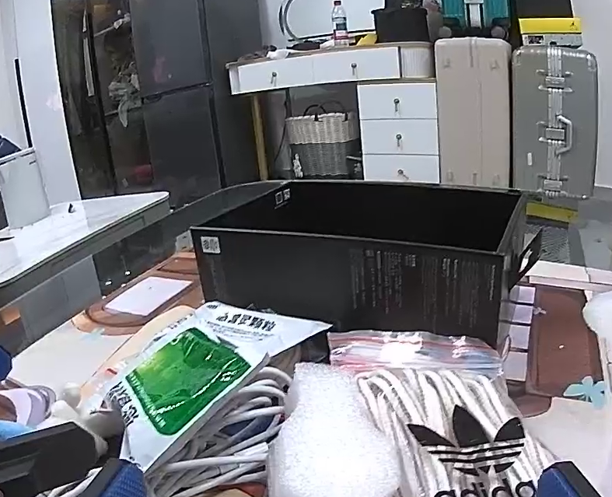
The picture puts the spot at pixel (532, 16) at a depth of 1.6 m.
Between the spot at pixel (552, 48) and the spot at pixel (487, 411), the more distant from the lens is the spot at pixel (552, 48).
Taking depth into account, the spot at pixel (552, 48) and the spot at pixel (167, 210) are 1.5 m apart.
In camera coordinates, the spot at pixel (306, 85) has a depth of 2.1 m.
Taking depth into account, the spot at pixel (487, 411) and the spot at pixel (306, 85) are 2.1 m apart.
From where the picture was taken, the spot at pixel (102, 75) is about 2.6 m away.
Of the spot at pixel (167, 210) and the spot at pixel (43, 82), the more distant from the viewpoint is the spot at pixel (43, 82).
